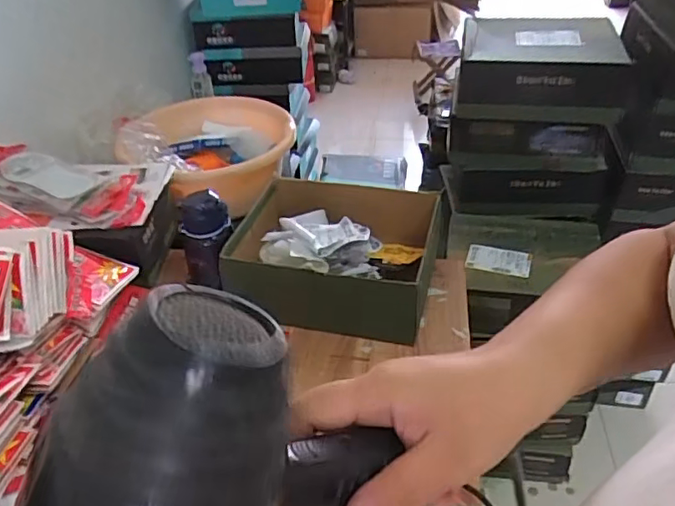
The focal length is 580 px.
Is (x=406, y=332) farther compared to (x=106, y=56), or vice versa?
(x=106, y=56)

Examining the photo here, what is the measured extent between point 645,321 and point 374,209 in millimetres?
753

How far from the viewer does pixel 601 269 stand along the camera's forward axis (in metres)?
0.387

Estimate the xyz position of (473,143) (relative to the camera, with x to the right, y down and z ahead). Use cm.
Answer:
(30.7, -24.8, 130.7)

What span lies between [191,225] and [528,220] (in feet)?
2.636

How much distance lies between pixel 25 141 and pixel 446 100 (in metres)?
1.145

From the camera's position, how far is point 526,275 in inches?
47.78

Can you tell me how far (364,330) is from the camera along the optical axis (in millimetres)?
915

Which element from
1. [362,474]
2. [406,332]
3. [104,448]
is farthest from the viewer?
[406,332]

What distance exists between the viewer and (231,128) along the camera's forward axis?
1501mm

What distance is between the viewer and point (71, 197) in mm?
996

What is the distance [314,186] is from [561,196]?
0.627 m

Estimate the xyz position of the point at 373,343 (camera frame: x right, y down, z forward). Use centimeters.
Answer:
(5.8, 14.5, 92.7)

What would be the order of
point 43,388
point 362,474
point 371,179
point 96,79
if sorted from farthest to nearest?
point 371,179
point 96,79
point 43,388
point 362,474

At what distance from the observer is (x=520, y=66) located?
1.165 m

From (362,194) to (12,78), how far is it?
78.2cm

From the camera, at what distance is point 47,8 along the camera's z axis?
4.305ft

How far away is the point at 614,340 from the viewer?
32.9 centimetres

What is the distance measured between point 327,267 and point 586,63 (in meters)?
0.706

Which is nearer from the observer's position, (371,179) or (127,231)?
(127,231)

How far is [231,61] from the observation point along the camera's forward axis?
1994 mm

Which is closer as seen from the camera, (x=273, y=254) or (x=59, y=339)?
(x=59, y=339)

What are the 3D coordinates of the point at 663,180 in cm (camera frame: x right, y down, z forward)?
(69.4, -15.4, 123.1)
